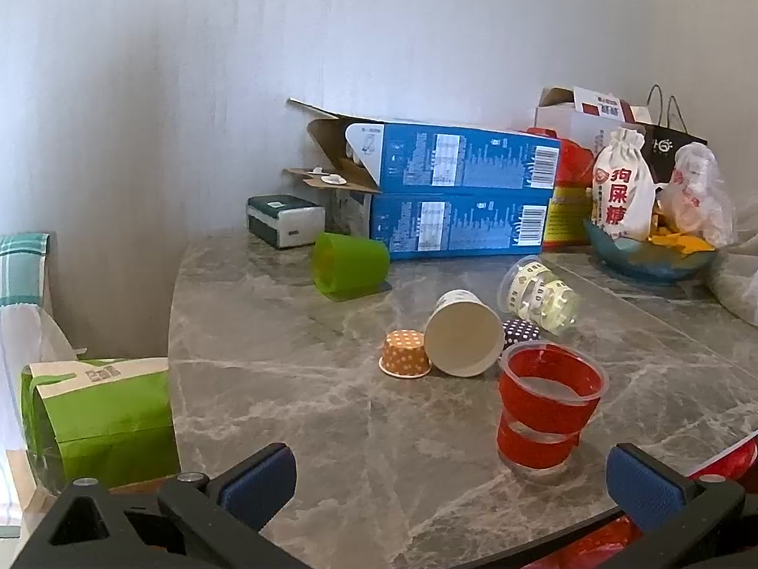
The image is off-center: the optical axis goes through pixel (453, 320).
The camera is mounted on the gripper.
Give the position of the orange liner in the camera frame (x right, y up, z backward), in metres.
(-0.037, -0.015, -0.429)
